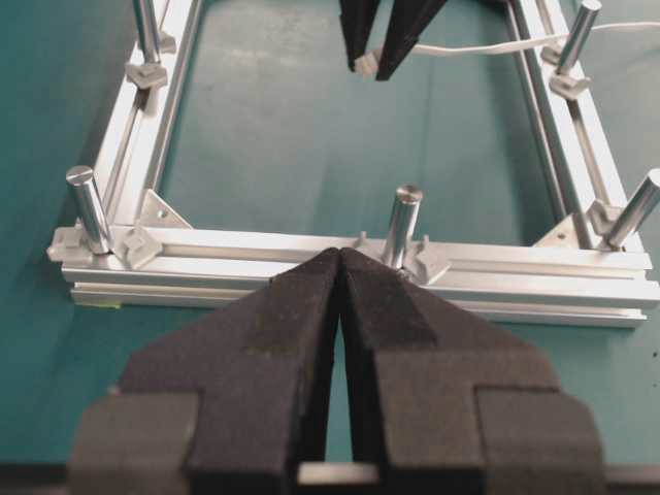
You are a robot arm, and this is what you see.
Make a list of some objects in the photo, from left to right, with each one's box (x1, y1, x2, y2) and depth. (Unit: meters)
silver aluminum frame: [62, 0, 660, 327]; 0.340 m
metal cylindrical peg: [66, 166, 111, 254]; 0.286 m
metal cylindrical peg: [133, 0, 161, 63]; 0.400 m
metal cylindrical peg: [383, 185, 423, 269]; 0.293 m
metal cylindrical peg: [557, 0, 602, 75]; 0.401 m
metal cylindrical peg: [605, 168, 660, 248]; 0.318 m

